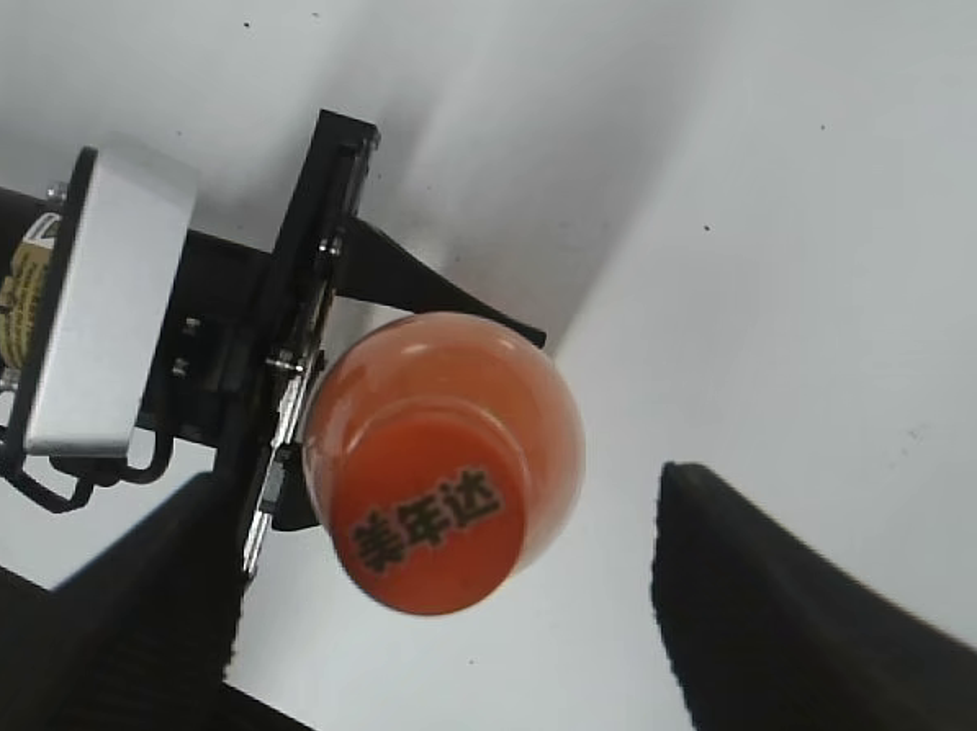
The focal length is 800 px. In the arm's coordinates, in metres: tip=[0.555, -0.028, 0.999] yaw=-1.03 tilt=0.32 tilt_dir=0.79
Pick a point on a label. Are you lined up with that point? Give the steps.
Label: pixel (22, 287)
Going straight down, the gripper lands at: (449, 531)
Gap right in the picture ≈ -0.133 m
Gap up in the picture ≈ 0.035 m
Picture right, in the arm's axes = (cos(yaw), sin(yaw)) = (cos(-1.03), sin(-1.03)) = (0.515, -0.857)
Picture up, in the arm's axes = (-sin(yaw), cos(yaw)) = (0.857, 0.515)
Move = gap right * picture right + gap up * picture up = -0.133 * (0.515, -0.857) + 0.035 * (0.857, 0.515) = (-0.038, 0.132) m
Goal = tip + move = (0.555, -0.028) + (-0.038, 0.132) = (0.517, 0.104) m
Distance to move = sqrt((-0.038)^2 + 0.132^2) = 0.137 m
Lined up (within 0.02 m)? 0.137 >= 0.02, so no
